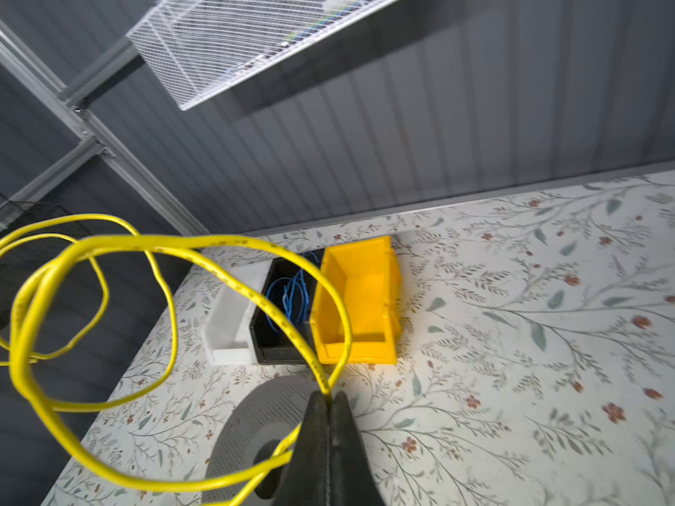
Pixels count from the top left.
The range from the camera to the spot at pixel [554, 258] is 0.411 metres.
Measured point to point, the spot at pixel [554, 258] and the spot at pixel [159, 200] are 0.940 metres apart.
The camera sees the spot at pixel [159, 200] at a depth of 0.820 metres.
Along the camera's viewing axis, the spot at pixel [373, 437] is 0.374 metres out.
Looking through the camera, the spot at pixel [277, 136] is about 0.590 metres away.
The distance separating the spot at pixel [526, 108] and the spot at pixel [496, 41] is roughly 0.108 metres.
Measured point to point, the spot at pixel [373, 437] and the spot at pixel [659, 118] are 0.573 metres apart.
